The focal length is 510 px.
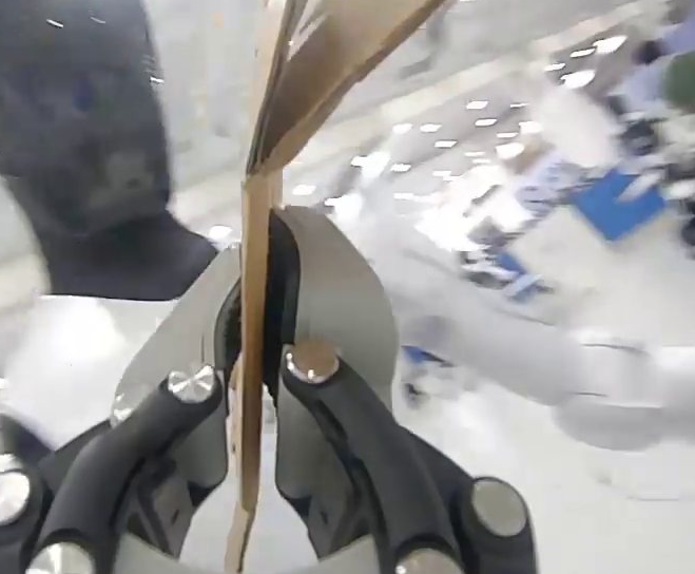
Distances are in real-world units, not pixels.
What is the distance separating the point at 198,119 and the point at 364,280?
4725 mm

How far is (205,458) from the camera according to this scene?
0.284ft

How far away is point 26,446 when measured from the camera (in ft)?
1.01

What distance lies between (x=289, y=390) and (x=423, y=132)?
261.46 inches

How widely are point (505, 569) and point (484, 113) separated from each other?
709.8cm

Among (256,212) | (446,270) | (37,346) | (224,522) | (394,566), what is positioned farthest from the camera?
(446,270)

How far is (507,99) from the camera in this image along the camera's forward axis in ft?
21.67

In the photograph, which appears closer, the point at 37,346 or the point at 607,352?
the point at 37,346

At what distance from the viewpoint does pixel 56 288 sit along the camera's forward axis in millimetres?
394

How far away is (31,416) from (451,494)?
32.2 cm

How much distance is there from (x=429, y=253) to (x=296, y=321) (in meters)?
0.47

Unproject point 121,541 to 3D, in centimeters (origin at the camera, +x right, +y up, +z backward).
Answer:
(-2.8, -3.3, -6.3)

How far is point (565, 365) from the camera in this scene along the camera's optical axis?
0.60 m

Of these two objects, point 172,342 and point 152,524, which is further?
point 172,342

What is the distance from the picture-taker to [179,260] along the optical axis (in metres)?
0.41

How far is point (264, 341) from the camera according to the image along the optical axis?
0.11 metres

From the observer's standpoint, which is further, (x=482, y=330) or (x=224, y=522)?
(x=482, y=330)

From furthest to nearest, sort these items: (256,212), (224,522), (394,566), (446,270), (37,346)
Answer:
(446,270) > (37,346) > (224,522) > (256,212) > (394,566)

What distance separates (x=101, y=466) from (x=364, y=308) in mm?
57

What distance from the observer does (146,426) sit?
0.08m

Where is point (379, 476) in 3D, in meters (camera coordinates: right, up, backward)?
(0.005, -0.026, -0.074)

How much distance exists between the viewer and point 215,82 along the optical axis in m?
4.25

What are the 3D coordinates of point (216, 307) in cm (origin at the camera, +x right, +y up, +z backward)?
(-2.6, -0.5, -10.5)
